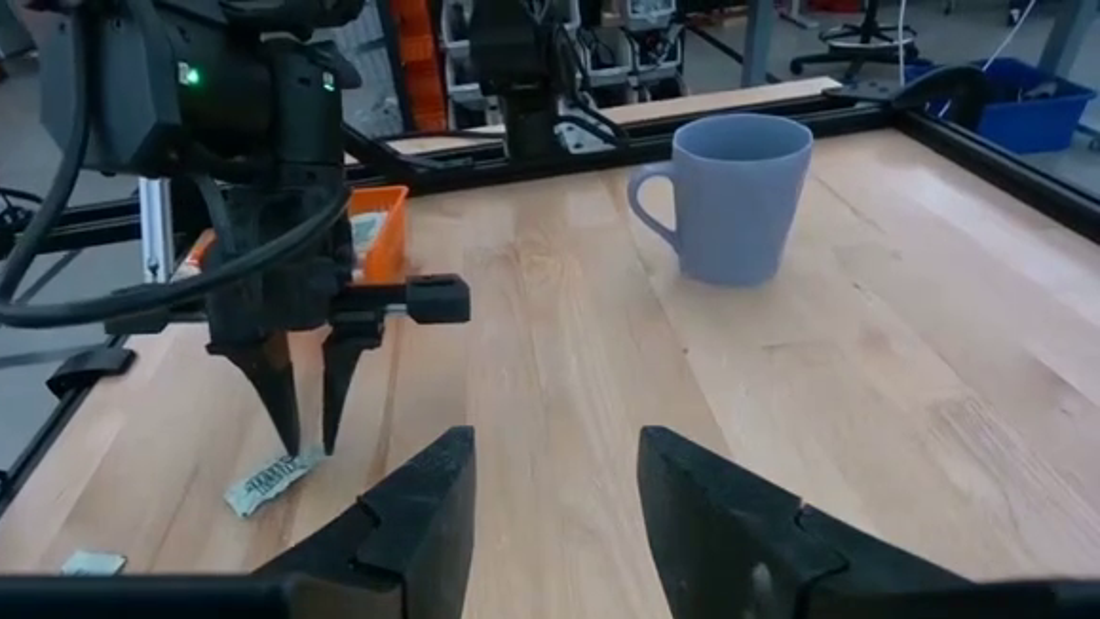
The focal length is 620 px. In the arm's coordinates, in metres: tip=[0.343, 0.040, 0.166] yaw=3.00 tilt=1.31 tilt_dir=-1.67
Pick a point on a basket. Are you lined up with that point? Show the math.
Basket: pixel (380, 266)
Where the gripper would land if lowered straight down: below the picture
Gap right in the picture ~ -0.119 m
Gap up in the picture ~ 0.337 m
Picture right, in the arm's axes = (cos(yaw), sin(yaw)) = (cos(3.00), sin(3.00)) = (-0.990, 0.141)
Picture up, in the arm's axes = (-sin(yaw), cos(yaw)) = (-0.141, -0.990)
Move = gap right * picture right + gap up * picture up = -0.119 * (-0.990, 0.141) + 0.337 * (-0.141, -0.990) = (0.070, -0.350) m
New position = tip + move = (0.343, 0.040) + (0.070, -0.350) = (0.413, -0.310) m
Distance to move = sqrt(0.070**2 + (-0.350)**2) = 0.357 m
Lined up (within 0.02 m)? 0.357 >= 0.02, so no
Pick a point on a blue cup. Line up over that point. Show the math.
Blue cup: pixel (734, 171)
Where the gripper would land if lowered straight down: below the picture
Gap right in the picture ~ 0.127 m
Gap up in the picture ~ 0.292 m
Picture right, in the arm's axes = (cos(yaw), sin(yaw)) = (cos(3.00), sin(3.00)) = (-0.990, 0.141)
Picture up, in the arm's axes = (-sin(yaw), cos(yaw)) = (-0.141, -0.990)
Move = gap right * picture right + gap up * picture up = 0.127 * (-0.990, 0.141) + 0.292 * (-0.141, -0.990) = (-0.167, -0.271) m
New position = tip + move = (0.343, 0.040) + (-0.167, -0.271) = (0.176, -0.231) m
Distance to move = sqrt((-0.167)**2 + (-0.271)**2) = 0.318 m
Lined up already (within 0.02 m)? 0.318 >= 0.02, so no
